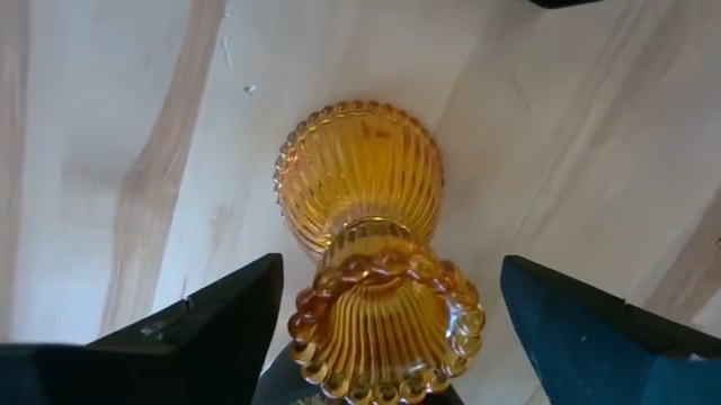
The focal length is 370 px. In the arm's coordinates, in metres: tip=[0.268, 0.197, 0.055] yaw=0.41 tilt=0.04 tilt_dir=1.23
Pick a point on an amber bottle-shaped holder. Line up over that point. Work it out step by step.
Amber bottle-shaped holder: at (363, 191)
Spot straight below the gripper: (396, 270)
Error right in the picture ~ -0.009 m
Error up in the picture ~ 0.019 m
Picture right, in the arm's axes = (cos(yaw), sin(yaw)) = (cos(0.41), sin(0.41)) = (0.917, 0.399)
Picture up, in the arm's axes = (-sin(yaw), cos(yaw)) = (-0.399, 0.917)
Move = error right * picture right + error up * picture up = -0.009 * (0.917, 0.399) + 0.019 * (-0.399, 0.917) = (-0.016, 0.014) m
New position = tip + move = (0.268, 0.197) + (-0.016, 0.014) = (0.252, 0.211) m
Length of the move = sqrt((-0.016)**2 + 0.014**2) = 0.021 m
Lined up to begin with (within 0.02 m)? 0.021 >= 0.02, so no
